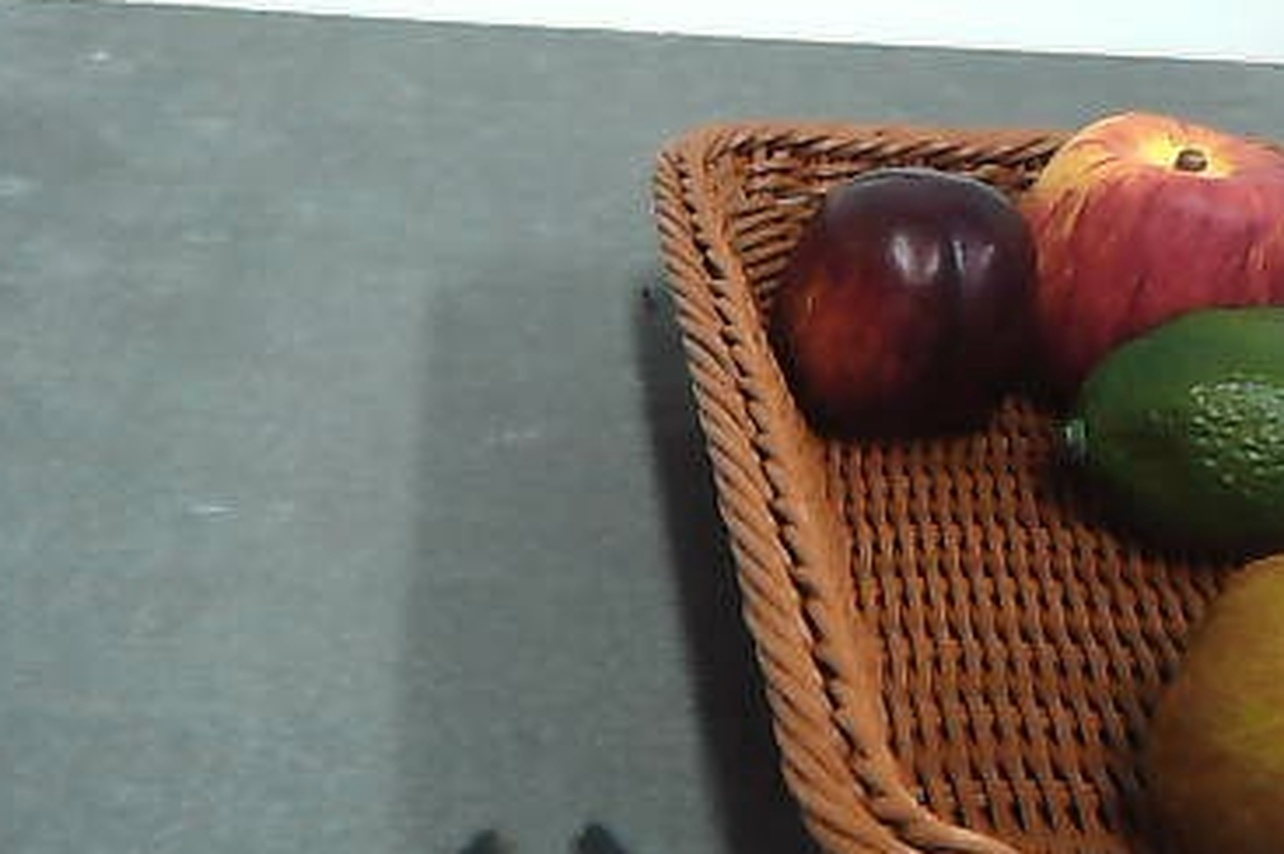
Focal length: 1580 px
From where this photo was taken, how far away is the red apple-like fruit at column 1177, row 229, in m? About 0.369 m
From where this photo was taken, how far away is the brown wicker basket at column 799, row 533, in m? About 0.270 m
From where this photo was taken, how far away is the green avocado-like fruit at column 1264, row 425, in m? About 0.332 m
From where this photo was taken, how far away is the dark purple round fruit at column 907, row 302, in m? About 0.366 m
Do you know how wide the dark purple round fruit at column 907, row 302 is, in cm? About 6.0 cm
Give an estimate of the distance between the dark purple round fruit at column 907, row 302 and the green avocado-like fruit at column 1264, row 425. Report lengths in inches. About 3.2 in
